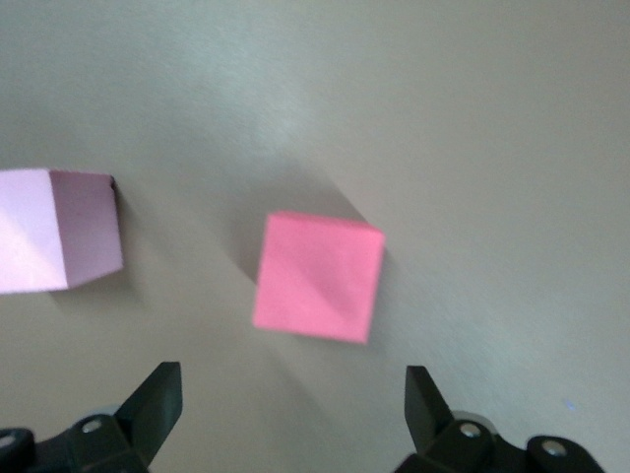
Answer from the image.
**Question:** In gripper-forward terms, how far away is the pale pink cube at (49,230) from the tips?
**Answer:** 38 mm

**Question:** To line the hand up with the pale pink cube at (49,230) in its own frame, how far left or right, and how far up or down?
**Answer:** Left 129 mm and up 65 mm

